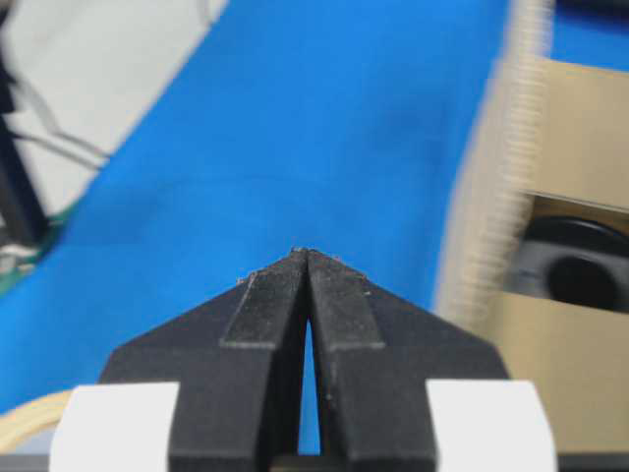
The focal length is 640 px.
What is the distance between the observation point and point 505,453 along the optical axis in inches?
3.11

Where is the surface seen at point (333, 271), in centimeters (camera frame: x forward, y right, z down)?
(14.0, 0.5, 0.6)

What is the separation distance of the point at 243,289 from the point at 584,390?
163 mm

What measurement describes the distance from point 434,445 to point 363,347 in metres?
0.022

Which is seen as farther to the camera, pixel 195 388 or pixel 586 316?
pixel 586 316

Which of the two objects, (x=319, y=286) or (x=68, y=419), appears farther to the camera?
(x=319, y=286)

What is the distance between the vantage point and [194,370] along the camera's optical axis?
0.090 m

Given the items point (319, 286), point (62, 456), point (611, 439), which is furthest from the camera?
point (611, 439)

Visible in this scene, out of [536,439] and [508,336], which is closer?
[536,439]

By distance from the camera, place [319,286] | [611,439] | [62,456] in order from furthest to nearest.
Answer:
[611,439], [319,286], [62,456]

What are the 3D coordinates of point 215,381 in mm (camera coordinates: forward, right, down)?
(87, -13, 19)

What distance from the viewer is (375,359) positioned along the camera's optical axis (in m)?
0.092

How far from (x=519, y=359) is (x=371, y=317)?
0.503 feet

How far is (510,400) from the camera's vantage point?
0.081 metres

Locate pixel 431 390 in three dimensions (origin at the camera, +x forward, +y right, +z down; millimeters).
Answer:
(82, 16, 19)

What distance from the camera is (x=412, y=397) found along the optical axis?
8.1cm

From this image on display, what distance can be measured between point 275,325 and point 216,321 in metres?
0.011

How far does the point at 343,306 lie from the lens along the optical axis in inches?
4.58

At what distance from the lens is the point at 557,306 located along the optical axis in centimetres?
26.1

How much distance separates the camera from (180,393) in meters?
0.083

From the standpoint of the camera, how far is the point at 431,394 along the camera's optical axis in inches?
3.21
